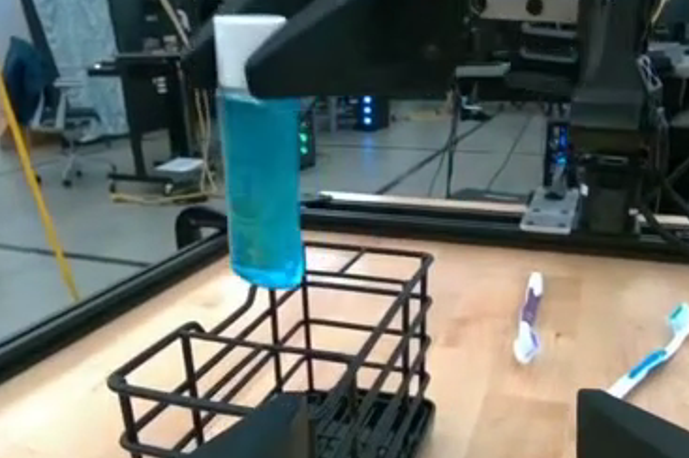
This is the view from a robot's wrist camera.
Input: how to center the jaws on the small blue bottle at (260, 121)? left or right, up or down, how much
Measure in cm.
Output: 4.9cm to the left, then 4.4cm up
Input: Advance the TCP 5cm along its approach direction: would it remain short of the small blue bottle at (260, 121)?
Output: Yes
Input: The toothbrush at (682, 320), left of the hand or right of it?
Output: Right
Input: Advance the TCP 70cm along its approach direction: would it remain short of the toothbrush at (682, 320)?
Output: No
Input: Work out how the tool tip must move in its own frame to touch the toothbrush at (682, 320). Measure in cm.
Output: 20.6cm to the right, then 10.4cm down, then 31.1cm forward
